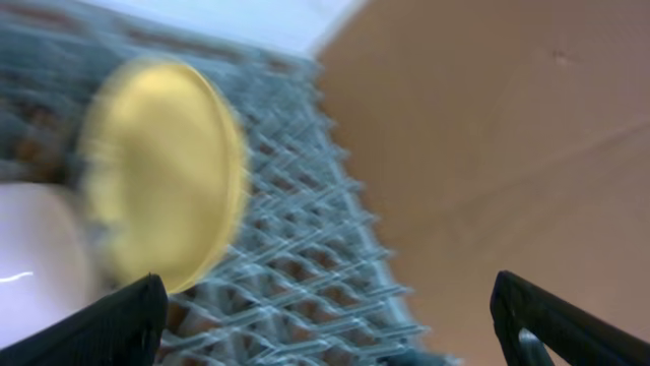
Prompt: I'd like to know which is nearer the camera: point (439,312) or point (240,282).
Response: It's point (240,282).

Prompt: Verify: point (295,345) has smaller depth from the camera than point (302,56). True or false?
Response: True

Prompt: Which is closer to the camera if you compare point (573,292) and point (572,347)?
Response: Looks like point (572,347).

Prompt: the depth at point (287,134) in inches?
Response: About 20 inches from the camera.

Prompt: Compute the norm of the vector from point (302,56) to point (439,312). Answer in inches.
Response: 21 inches

